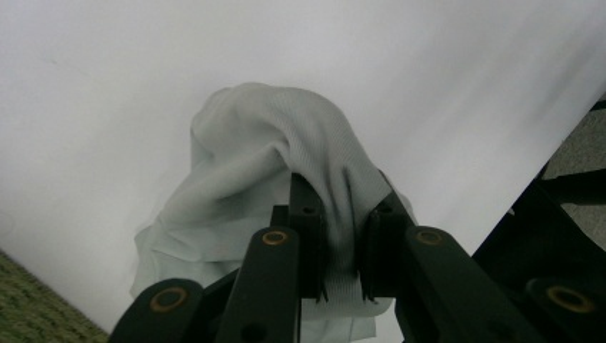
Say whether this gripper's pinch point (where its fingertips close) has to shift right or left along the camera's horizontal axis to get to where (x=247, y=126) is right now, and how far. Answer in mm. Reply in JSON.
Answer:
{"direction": "left", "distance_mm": 34}

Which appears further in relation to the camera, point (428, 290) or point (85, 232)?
point (85, 232)

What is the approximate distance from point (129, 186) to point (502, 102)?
349 millimetres

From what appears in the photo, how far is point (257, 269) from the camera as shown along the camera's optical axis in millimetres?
63

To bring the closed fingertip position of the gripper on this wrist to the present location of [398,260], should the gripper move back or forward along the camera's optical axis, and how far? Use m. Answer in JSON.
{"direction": "back", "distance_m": 0.031}

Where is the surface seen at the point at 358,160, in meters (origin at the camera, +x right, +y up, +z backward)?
(0.016, 0.003, -0.093)

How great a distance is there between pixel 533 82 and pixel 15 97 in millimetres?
465

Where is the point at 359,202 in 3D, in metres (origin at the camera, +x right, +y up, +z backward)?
(0.016, -0.009, -0.091)

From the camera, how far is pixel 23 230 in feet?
0.87

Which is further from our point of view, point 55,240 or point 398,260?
point 55,240

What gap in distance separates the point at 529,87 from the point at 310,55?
21.0 centimetres

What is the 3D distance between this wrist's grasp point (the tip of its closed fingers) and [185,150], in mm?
197

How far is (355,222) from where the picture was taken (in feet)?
0.31

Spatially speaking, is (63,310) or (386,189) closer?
(386,189)

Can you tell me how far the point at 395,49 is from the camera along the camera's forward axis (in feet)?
0.93

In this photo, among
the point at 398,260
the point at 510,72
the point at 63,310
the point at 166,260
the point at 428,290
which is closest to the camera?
the point at 428,290

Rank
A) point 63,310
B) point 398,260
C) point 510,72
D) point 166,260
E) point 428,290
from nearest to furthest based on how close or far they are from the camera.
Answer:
point 428,290, point 398,260, point 166,260, point 63,310, point 510,72

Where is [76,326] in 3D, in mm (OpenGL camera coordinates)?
(-188, -129, -256)

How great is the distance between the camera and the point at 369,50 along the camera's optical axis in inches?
11.11

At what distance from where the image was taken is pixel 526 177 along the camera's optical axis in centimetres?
29.4

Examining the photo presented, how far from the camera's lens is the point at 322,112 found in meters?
0.10

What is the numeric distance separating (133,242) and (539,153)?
0.38m

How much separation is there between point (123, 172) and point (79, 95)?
76 mm

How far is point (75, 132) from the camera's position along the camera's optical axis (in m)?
0.27

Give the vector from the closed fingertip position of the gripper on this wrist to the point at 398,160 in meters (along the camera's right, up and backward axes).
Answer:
(0.078, 0.018, -0.172)

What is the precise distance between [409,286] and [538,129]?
0.30 m

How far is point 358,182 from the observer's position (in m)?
0.09
